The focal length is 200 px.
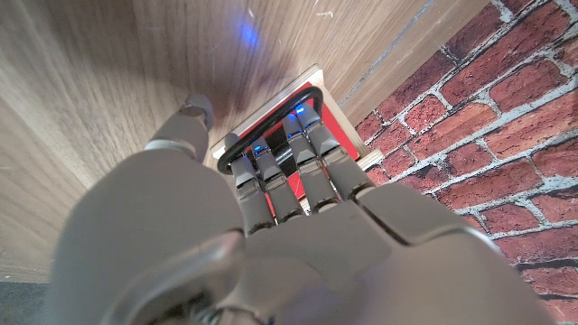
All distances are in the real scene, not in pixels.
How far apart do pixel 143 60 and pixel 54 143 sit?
7.0cm

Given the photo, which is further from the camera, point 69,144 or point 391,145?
point 391,145

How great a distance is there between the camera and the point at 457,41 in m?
0.42

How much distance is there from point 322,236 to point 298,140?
7.8cm

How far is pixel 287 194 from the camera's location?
0.12 m

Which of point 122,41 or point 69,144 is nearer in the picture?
point 122,41

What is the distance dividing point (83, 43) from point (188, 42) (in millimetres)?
44

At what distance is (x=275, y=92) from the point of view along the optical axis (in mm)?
205

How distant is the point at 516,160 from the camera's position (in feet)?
1.38

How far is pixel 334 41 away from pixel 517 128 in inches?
18.43

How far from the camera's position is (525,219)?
17.37 inches

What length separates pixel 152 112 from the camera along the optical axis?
0.448ft

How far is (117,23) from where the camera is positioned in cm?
8.8

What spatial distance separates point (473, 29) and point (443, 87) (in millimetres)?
104

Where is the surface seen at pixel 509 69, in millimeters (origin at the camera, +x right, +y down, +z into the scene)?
(421, -182, 384)

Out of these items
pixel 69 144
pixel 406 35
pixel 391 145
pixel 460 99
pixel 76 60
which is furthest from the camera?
pixel 391 145

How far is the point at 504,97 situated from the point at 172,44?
0.58 metres

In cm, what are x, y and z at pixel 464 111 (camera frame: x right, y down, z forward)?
(39.8, -12.8, 45.6)

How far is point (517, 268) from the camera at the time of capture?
1.575 ft

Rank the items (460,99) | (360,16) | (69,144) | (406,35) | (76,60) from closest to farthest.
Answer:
1. (76,60)
2. (69,144)
3. (360,16)
4. (406,35)
5. (460,99)

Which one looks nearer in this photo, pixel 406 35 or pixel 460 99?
pixel 406 35

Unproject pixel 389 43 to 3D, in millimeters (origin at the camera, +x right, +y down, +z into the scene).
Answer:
(134, -160, 270)

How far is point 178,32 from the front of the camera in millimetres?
106
